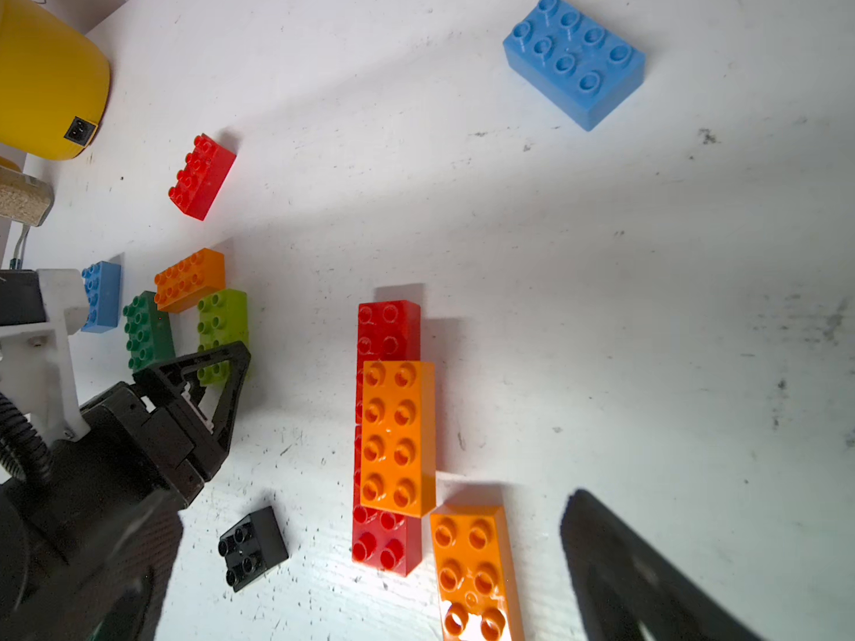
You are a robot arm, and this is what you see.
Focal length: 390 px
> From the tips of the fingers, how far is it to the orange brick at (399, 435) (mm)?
About 91 millimeters.
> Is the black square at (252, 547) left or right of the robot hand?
Left!
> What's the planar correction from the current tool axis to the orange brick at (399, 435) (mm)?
The sideways and vertical offset from the gripper's axis to the orange brick at (399, 435) is 13 millimeters right and 52 millimeters down.
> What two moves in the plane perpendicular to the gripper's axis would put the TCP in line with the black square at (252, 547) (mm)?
It's 73 millimeters left and 151 millimeters down in the gripper's frame.
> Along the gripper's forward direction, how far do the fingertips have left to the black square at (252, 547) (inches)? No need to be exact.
3 inches from the fingertips.
